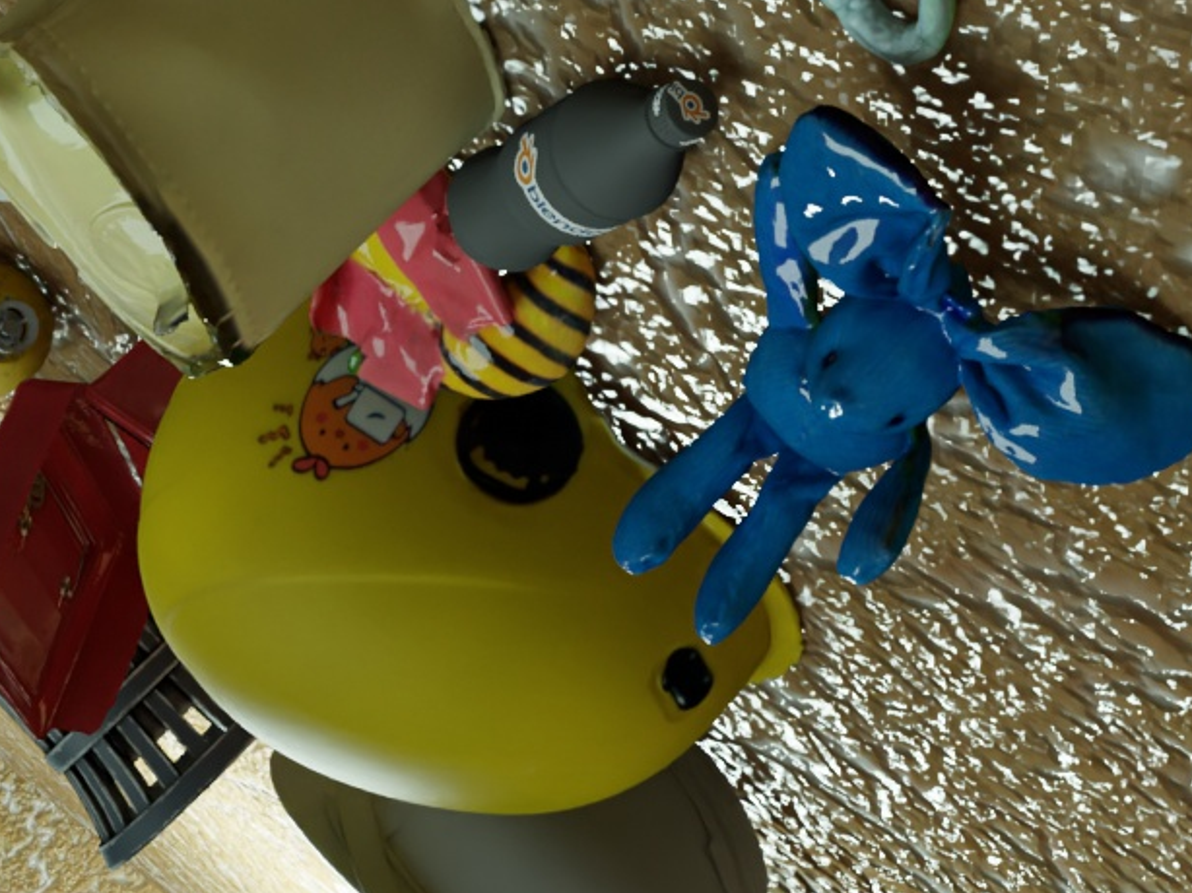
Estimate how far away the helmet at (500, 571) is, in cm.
63.0
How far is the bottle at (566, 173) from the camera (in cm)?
46.1
